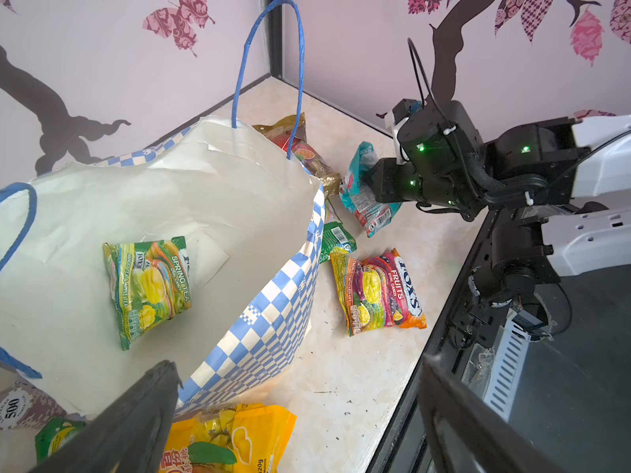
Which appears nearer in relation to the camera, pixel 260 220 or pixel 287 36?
pixel 260 220

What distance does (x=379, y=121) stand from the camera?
79.1 centimetres

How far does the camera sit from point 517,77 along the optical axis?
558 mm

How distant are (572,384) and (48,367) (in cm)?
65.4

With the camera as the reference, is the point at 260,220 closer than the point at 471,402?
No

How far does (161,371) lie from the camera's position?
8.3cm

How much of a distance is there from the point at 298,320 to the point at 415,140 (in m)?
0.226

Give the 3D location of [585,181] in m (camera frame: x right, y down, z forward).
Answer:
(0.259, -0.050, 0.276)

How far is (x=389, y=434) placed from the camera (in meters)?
0.386

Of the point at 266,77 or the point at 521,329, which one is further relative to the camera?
the point at 266,77

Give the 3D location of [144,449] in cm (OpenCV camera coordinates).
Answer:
(-5.2, 6.0, 7.8)

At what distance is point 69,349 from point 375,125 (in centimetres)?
81.5

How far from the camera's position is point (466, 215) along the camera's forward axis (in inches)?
13.73

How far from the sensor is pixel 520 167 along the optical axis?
0.957ft

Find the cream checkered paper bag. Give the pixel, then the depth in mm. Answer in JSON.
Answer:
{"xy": [260, 312], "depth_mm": 200}

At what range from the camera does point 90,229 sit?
0.307 metres

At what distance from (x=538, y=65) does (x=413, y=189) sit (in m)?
0.397

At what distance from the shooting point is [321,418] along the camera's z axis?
1.266 feet
